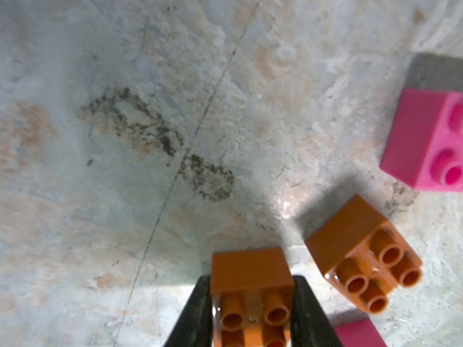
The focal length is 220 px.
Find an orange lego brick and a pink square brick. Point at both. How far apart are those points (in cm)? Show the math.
Orange lego brick: pixel (367, 260), depth ≈ 8.6 cm
Pink square brick: pixel (454, 131), depth ≈ 7.2 cm
Difference across the image ≈ 5.0 cm
Depth difference = 8.6 - 7.2 = 1.4 cm
Straight-line distance = sqrt(difference across the image^2 + depth difference^2) = sqrt(5.0^2 + 1.4^2) = 5.2 cm
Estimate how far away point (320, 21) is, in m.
0.07
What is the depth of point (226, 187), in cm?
8.9
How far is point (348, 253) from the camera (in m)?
0.08
